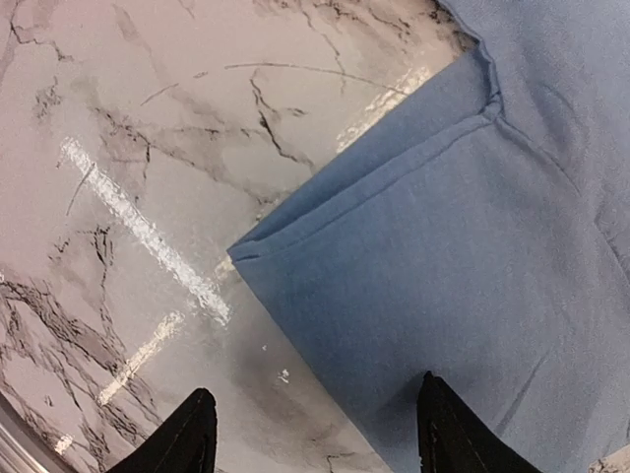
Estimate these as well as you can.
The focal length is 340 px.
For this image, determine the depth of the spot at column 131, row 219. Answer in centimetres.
approximately 10.1 cm
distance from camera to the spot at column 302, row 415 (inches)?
approximately 4.3 in
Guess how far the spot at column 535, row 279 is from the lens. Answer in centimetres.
approximately 9.8 cm
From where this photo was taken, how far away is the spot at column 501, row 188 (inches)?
approximately 3.7 in
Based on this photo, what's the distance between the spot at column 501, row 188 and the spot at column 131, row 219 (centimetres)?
approximately 11.9 cm
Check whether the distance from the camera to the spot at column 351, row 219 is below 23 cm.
yes
